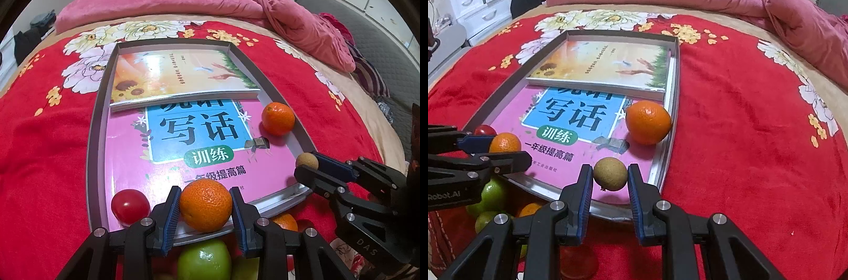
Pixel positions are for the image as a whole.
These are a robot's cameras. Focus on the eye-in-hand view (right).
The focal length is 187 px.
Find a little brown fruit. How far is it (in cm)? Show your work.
Pixel: (610, 173)
Edges: (610, 157), (610, 191)
Apparent size = 191 − 157 = 34 px
Actual size ≈ 2.3 cm
Depth = focal length × actual size / apparent size = 187 × 2.3 / 34 = 12.6 cm
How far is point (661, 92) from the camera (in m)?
0.22
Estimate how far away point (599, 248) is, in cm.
12.2
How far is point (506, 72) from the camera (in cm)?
29.9
